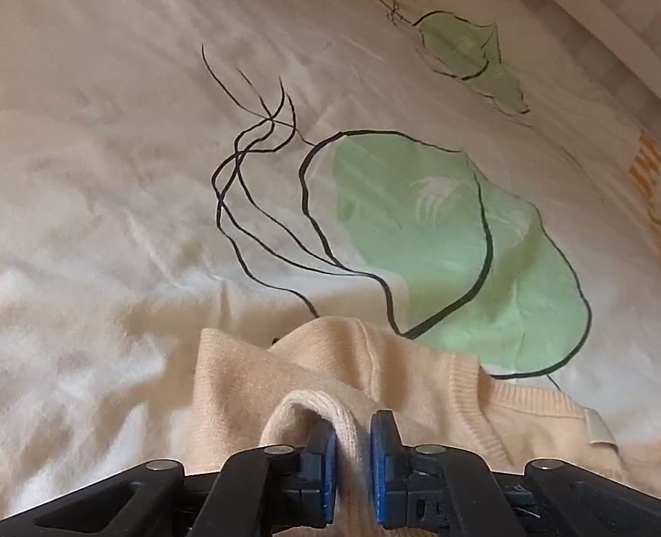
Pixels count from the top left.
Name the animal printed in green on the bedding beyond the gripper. No animal; it's a leaf-like shape.
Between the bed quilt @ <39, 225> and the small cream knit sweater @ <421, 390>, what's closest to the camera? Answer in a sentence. Of the two, the bed quilt @ <39, 225> and the small cream knit sweater @ <421, 390>, the one nearest the camera is the bed quilt.
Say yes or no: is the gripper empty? No, it's pinching knitted fabric.
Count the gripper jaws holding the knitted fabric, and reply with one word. Two
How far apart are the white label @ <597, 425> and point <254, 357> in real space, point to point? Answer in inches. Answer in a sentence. Going straight from the white label @ <597, 425> to point <254, 357> covers 7.2 inches.
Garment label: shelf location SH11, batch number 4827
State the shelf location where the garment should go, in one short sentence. The garment should go to shelf location SH11.
